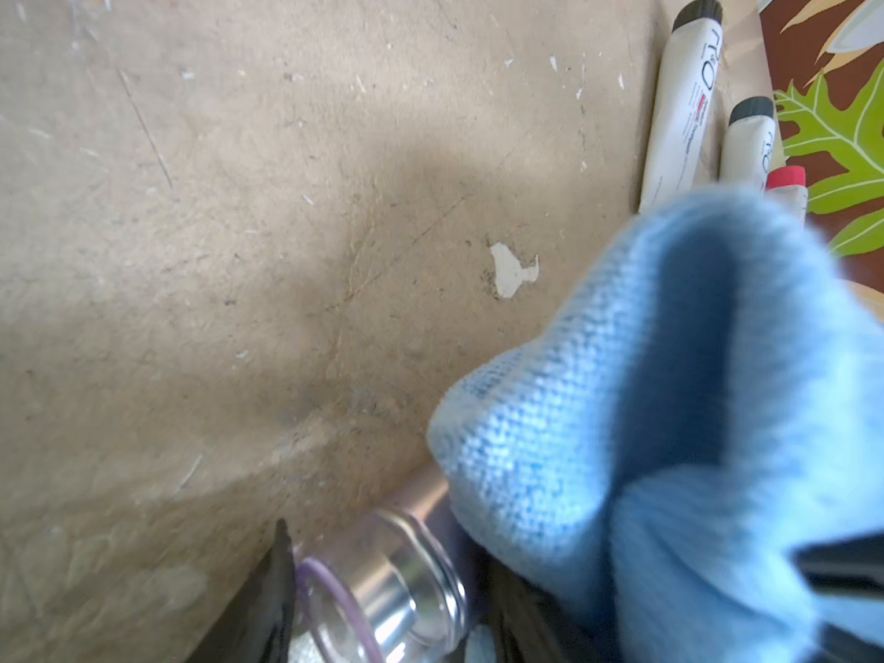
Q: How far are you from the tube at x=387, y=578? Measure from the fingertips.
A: Distance is 1.0 centimeters.
